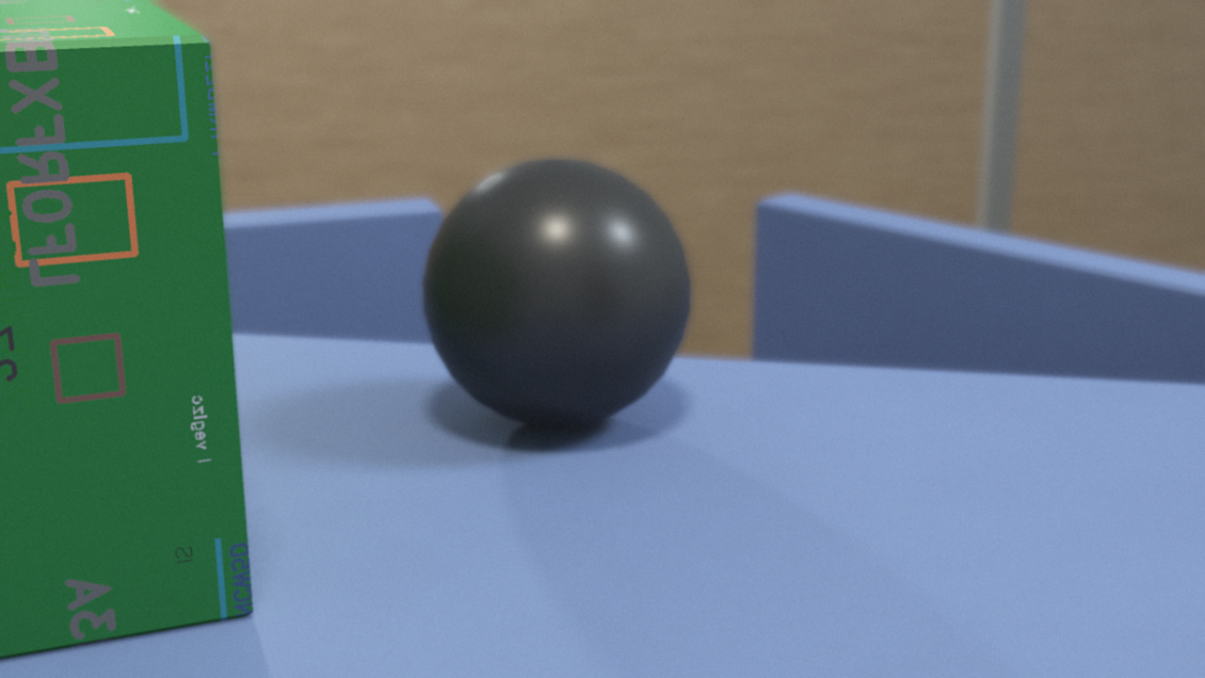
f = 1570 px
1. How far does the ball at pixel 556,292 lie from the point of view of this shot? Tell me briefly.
0.23 metres or so.
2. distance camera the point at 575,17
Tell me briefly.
4.15 metres or so.
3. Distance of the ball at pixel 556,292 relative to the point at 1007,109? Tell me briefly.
Straight line: 2.19 metres.
